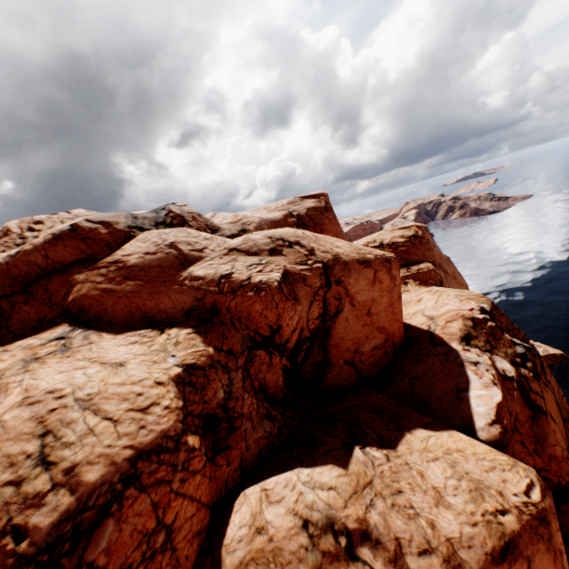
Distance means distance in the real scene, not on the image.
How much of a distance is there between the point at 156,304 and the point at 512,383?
22.5 meters

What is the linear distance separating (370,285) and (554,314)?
41721mm

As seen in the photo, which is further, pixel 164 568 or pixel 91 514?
pixel 164 568

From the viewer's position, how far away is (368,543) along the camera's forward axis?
31.5 feet

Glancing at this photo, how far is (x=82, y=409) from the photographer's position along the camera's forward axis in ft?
30.3

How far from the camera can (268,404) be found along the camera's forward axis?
49.9ft

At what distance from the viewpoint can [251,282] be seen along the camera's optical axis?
16.5 m

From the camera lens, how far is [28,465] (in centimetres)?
761

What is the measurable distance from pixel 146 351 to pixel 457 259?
85.9 metres

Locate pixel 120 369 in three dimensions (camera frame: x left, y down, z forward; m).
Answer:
(6.65, 3.44, 11.54)

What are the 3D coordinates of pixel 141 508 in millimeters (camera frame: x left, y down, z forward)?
(4185, 6558, 8344)

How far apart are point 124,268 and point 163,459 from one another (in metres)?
11.8

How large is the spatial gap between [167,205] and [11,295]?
1180 centimetres

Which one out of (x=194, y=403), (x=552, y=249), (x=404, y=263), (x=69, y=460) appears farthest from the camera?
(x=552, y=249)

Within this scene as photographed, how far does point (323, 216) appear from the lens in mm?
28234

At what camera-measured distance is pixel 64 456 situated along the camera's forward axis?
7.96 metres

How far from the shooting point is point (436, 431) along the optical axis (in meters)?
14.8

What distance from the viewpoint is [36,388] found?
9867 mm

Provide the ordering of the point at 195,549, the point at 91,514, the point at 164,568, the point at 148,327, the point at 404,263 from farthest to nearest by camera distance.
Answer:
1. the point at 404,263
2. the point at 148,327
3. the point at 195,549
4. the point at 164,568
5. the point at 91,514

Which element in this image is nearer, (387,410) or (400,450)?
(400,450)

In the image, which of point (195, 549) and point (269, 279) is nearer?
point (195, 549)

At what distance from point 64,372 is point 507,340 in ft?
87.5

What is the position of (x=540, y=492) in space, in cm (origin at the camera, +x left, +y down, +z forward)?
(-1082, 882, 1204)
